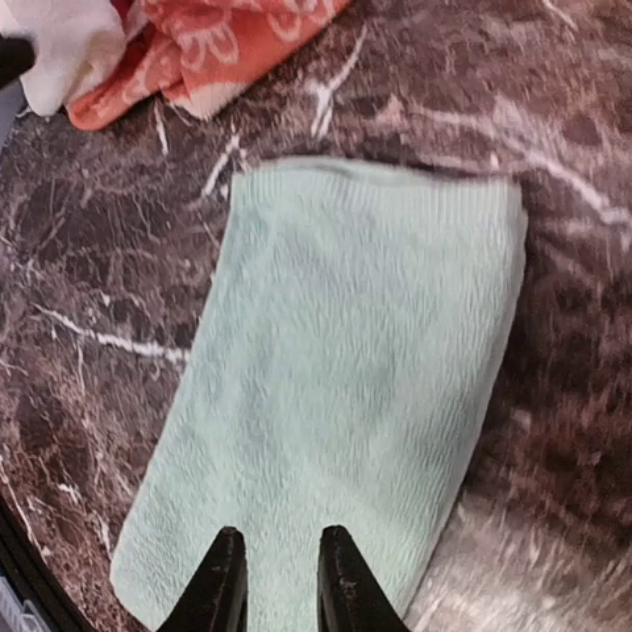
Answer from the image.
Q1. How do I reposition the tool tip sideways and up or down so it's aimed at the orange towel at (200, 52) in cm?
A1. 4.3 cm left, 12.4 cm up.

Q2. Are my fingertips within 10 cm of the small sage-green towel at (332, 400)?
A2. Yes.

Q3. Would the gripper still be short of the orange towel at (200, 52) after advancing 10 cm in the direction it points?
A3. Yes.

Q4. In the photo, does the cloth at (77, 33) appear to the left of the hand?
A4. Yes.

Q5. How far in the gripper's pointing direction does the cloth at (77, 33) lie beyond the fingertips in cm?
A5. Approximately 22.1 cm.

